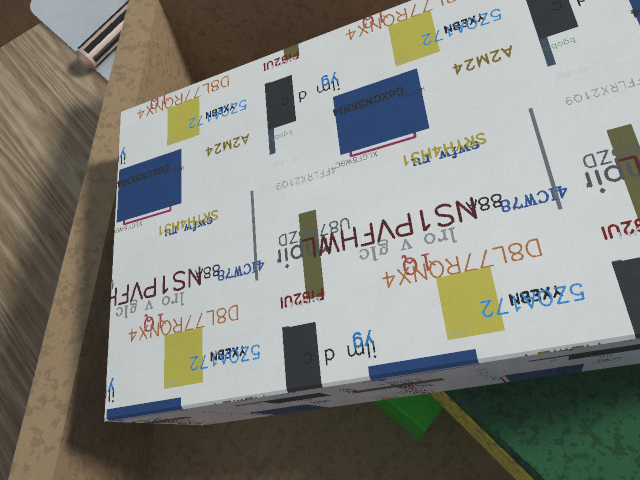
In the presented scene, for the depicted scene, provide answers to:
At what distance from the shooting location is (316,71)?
0.514ft

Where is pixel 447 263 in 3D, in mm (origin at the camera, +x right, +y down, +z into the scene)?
(29, 5, 123)

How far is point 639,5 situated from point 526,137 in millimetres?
40

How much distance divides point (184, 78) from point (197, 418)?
182 millimetres

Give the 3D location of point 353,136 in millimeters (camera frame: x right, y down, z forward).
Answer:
(9, -28, 144)

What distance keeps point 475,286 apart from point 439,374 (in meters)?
0.023

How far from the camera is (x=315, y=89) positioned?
155 millimetres

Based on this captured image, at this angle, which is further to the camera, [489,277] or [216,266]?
[216,266]

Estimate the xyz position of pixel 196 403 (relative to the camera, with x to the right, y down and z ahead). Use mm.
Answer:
(-31, 41, 137)

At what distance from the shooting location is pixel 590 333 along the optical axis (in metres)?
0.107

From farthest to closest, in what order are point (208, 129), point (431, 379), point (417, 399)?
point (417, 399)
point (208, 129)
point (431, 379)

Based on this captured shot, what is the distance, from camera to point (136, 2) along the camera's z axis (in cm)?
24.5

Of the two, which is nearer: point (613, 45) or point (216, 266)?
point (613, 45)

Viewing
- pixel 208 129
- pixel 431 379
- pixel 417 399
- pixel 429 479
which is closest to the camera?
pixel 431 379

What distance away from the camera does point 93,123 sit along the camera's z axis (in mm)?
317

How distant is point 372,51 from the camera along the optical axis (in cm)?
15.1

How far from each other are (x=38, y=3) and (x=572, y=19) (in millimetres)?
359

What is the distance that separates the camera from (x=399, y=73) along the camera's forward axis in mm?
145

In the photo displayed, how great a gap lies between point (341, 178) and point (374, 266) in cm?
2.6

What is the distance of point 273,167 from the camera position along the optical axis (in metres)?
0.151

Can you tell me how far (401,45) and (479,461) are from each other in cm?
16.4

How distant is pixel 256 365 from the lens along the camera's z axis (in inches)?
5.25
